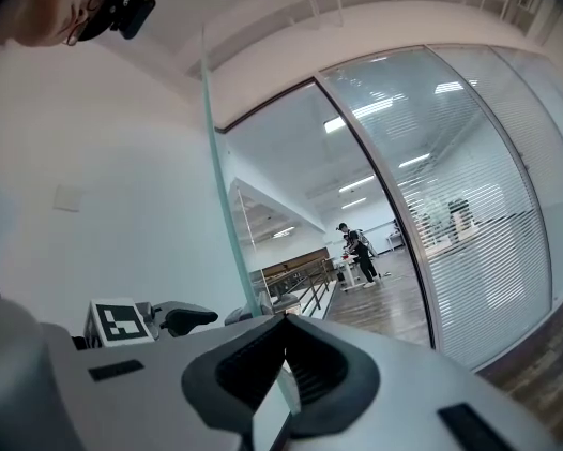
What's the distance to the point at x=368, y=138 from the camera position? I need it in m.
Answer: 0.820 meters
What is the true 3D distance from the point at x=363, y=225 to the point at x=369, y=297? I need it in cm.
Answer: 134.9 centimeters
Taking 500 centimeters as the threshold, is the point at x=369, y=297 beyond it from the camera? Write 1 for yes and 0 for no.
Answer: 0
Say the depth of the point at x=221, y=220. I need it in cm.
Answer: 99.8 centimeters
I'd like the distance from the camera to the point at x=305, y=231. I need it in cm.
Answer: 277.4 centimeters
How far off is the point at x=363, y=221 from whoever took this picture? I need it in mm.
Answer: 2891 millimeters
